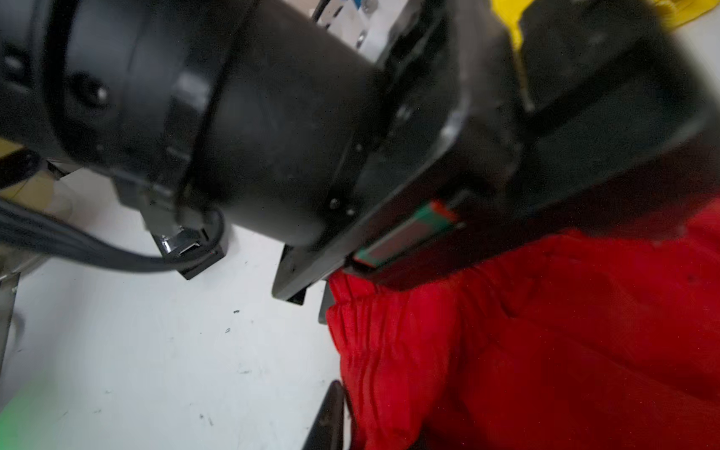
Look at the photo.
The camera is separated from pixel (633, 415) by 10.7cm.
From where the picture was taken, pixel (279, 168) is about 6.2cm away.
The image puts pixel (549, 368) at a depth of 12.3cm.
The Euclidean distance from pixel (302, 90) to pixel (213, 289) measures 17.6cm.
In this image, the depth of pixel (204, 432) is roughly 14.7cm.
A straight line from pixel (279, 168) to pixel (204, 432) would be 15.5cm long.
Pixel (122, 328) appears at a camera distance of 19.2cm.
